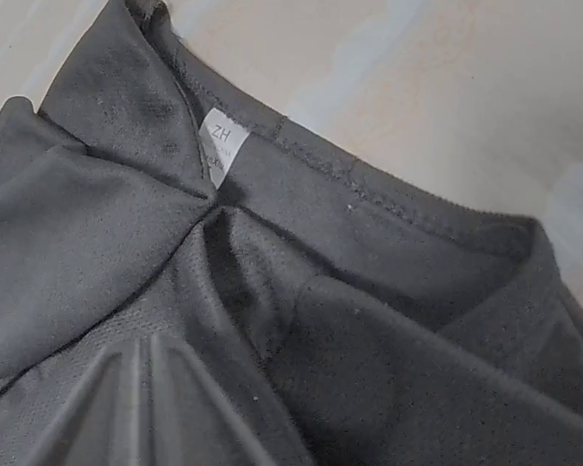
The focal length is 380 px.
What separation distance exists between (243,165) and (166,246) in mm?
37

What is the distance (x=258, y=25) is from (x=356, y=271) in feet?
0.314

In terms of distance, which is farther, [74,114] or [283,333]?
[74,114]

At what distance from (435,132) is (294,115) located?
0.044 m

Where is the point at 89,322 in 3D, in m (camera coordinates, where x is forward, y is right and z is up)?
(0.120, -0.066, -0.034)

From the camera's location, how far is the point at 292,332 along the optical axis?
0.101m

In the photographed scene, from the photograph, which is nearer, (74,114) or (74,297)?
(74,297)

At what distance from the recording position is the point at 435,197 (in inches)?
4.11

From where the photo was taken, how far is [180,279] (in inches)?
4.38

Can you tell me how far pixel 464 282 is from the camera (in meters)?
0.094

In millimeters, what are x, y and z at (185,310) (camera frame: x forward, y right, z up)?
(108, -29, -23)

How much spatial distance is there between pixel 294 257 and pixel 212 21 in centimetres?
10.3

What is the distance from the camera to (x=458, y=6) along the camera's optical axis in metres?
0.111

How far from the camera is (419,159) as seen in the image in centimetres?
11.0

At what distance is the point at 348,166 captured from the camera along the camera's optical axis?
115mm

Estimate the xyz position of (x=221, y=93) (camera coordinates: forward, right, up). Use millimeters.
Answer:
(133, -23, 50)

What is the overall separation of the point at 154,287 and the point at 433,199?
8.3cm

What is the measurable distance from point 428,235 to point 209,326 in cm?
6.0

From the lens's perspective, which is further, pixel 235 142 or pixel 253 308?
pixel 235 142

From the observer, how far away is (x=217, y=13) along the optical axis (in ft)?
0.466

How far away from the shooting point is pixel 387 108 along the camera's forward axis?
115mm
